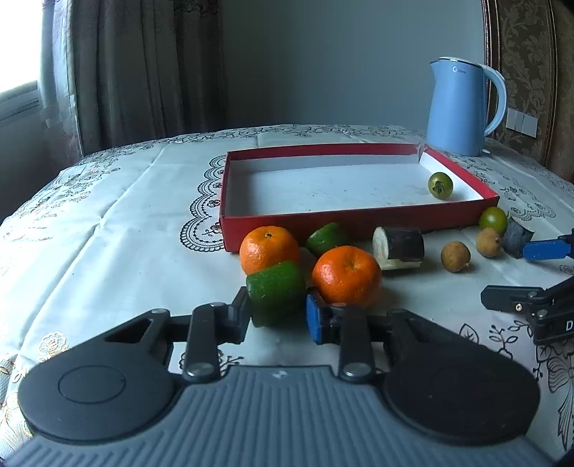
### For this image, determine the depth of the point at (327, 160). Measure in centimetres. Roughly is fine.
I'd say 37 centimetres.

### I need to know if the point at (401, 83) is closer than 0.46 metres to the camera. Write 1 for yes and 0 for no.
0

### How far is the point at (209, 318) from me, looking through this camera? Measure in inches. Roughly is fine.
4 inches, roughly.

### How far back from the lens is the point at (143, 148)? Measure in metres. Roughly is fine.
The camera is 0.53 metres from the point at (143, 148).

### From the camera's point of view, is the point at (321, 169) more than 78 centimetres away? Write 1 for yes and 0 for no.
0

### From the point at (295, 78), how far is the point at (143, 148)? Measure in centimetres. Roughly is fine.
My estimate is 87 centimetres.

